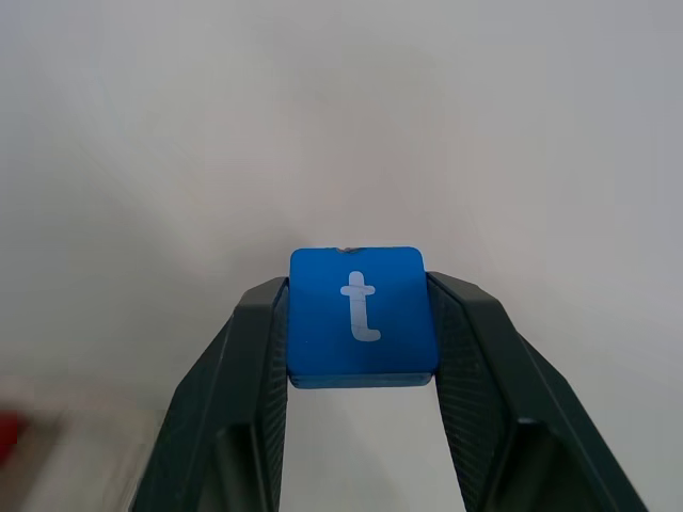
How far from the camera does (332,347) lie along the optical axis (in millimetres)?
88

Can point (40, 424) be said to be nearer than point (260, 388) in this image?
No

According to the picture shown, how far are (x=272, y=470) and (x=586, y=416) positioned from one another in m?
0.048

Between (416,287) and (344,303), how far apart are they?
1.7 centimetres

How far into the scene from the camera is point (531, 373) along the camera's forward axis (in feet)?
0.205

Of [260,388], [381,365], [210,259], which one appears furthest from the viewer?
[210,259]

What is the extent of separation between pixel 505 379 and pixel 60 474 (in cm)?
11.4

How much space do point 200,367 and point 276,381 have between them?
1.3 centimetres

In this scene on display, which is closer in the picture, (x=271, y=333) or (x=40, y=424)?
(x=271, y=333)

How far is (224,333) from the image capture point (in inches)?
2.80

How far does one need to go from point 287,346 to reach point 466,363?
3.6cm

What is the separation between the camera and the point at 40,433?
112 mm

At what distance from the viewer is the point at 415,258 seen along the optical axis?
101mm

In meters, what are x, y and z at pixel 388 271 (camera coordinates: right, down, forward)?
(0.013, 0.004, 0.099)

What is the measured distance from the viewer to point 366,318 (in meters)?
0.091

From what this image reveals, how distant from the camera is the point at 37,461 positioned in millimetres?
110

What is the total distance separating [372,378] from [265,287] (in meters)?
0.030

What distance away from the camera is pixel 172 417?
60mm

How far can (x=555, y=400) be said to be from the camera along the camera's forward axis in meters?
0.061

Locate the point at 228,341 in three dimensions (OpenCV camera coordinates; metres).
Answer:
(-0.017, 0.014, 0.068)

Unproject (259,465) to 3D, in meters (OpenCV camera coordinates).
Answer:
(-0.011, 0.031, 0.061)

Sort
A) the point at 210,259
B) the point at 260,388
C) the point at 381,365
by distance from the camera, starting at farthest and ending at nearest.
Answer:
the point at 210,259 → the point at 381,365 → the point at 260,388
